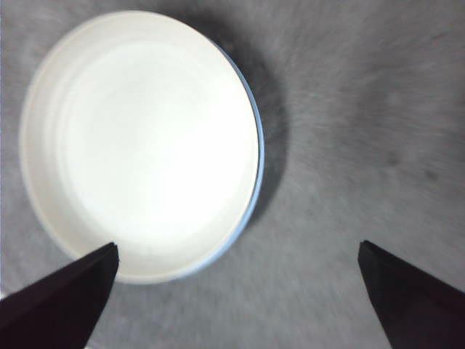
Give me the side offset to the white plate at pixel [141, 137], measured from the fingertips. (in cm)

left 8.0 cm

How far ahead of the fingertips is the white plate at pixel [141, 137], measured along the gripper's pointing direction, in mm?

around 157 mm

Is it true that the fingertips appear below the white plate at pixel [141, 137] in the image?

yes

